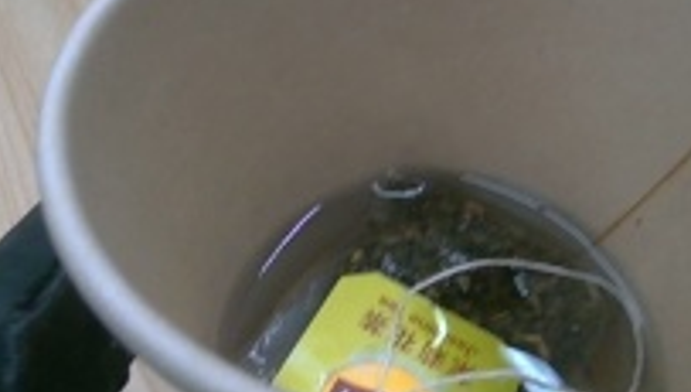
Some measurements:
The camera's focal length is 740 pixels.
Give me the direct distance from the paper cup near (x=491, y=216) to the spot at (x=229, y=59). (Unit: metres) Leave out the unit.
0.045
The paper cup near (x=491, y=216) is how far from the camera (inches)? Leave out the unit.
4.3
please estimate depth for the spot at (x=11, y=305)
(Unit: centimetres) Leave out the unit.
6.4
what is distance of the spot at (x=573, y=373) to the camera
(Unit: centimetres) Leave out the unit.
9.3
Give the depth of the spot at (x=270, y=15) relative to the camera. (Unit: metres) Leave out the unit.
0.091
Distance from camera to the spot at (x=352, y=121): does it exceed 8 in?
no
